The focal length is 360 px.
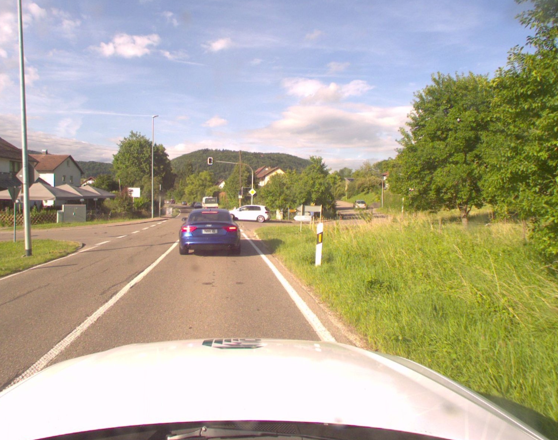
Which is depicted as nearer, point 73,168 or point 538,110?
point 538,110

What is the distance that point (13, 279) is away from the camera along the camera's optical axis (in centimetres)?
697

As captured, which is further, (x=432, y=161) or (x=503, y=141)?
(x=432, y=161)

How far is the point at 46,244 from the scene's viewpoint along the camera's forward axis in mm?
13797

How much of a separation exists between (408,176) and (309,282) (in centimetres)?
1433

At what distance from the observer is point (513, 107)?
5943 millimetres

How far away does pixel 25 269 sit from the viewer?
324 inches

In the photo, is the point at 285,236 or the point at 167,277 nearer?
the point at 167,277

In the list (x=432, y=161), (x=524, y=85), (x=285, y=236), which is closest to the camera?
(x=524, y=85)

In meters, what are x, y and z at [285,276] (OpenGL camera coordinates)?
(0.08, -1.14, -7.64)

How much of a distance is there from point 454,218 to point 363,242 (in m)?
13.9

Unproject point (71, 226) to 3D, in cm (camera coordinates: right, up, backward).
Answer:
(-1606, -51, -2573)

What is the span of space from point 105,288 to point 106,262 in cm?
310

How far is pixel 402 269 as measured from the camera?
25.1 ft

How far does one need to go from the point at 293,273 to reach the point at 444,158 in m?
13.7

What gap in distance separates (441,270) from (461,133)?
10902 mm

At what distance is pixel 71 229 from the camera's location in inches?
963

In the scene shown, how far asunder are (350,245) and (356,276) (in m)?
4.05

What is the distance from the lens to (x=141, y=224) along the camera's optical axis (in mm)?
28003

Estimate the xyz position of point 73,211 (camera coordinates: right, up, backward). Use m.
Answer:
(-17.65, 0.72, -28.49)

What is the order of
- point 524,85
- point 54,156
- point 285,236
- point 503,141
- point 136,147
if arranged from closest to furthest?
point 524,85 → point 503,141 → point 285,236 → point 54,156 → point 136,147

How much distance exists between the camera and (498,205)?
6605mm

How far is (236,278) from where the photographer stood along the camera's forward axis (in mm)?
7288
